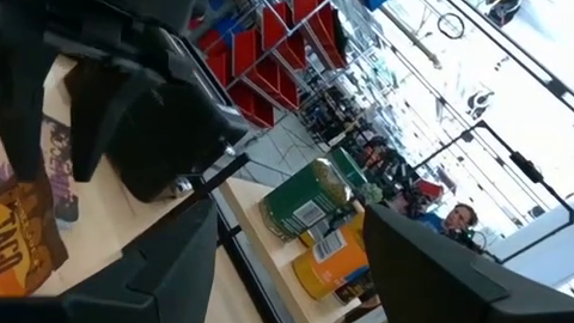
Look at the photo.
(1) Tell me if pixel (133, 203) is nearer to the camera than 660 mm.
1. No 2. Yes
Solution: 2
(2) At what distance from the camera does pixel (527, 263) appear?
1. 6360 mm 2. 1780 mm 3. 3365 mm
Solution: 3
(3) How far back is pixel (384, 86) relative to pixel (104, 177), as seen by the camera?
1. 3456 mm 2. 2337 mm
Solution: 1
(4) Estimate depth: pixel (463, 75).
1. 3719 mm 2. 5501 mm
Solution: 1
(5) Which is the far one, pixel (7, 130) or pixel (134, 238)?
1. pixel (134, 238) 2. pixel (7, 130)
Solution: 1
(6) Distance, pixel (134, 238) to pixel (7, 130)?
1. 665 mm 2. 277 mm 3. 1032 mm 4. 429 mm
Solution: 2
